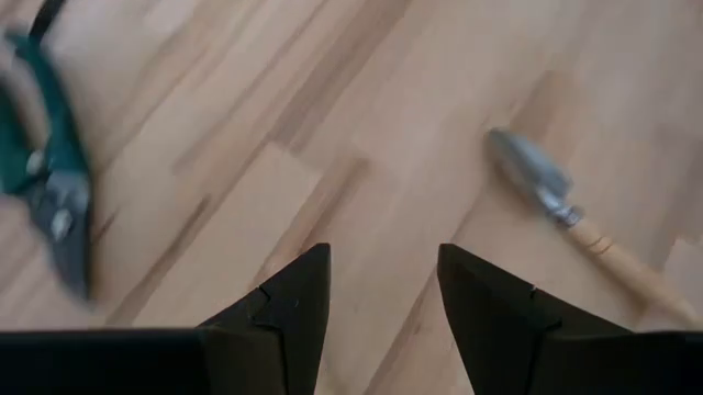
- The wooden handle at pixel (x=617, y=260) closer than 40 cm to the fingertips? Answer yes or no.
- Yes.
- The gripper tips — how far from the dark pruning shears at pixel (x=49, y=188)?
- 20.7 cm.
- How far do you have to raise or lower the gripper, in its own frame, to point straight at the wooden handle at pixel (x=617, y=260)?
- Down by 5.9 cm.
